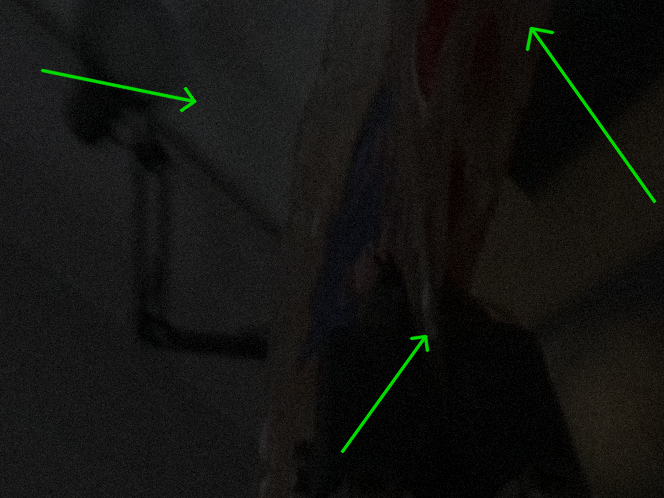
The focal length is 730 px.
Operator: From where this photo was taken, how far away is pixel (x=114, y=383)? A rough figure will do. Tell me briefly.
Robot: 1303 mm.
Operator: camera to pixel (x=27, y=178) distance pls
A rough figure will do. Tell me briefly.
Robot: Pixel (x=27, y=178) sits about 1222 mm away.
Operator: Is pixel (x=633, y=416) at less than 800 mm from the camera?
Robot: Yep
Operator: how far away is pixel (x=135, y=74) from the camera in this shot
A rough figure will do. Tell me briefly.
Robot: 787 mm or so.
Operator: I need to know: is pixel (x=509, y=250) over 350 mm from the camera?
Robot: Yep
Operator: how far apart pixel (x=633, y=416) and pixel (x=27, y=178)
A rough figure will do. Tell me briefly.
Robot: Around 1083 mm, point to point.
